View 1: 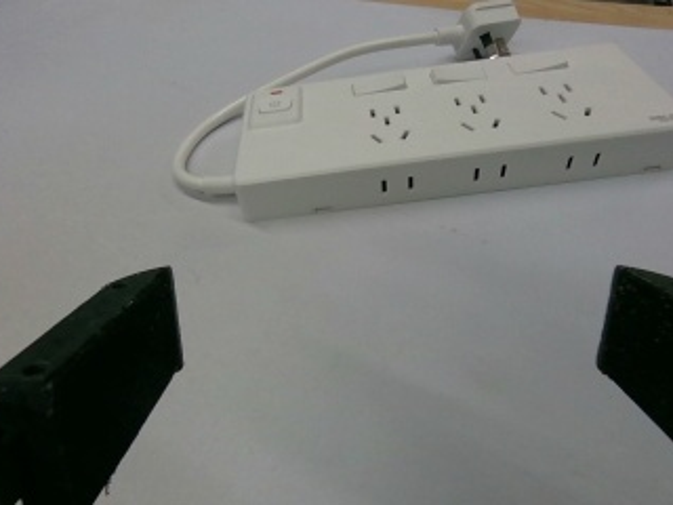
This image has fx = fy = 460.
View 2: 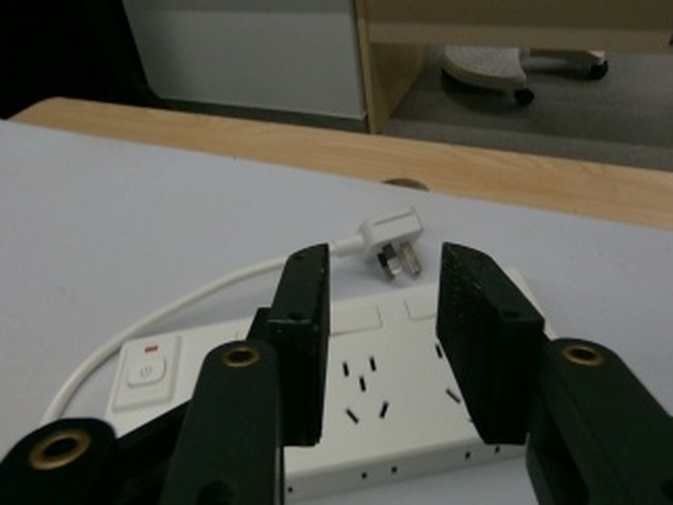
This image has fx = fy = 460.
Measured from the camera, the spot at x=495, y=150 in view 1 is 206 mm away.
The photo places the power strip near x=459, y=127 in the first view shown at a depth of 219 mm.
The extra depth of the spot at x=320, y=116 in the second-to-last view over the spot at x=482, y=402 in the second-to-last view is 85 mm.
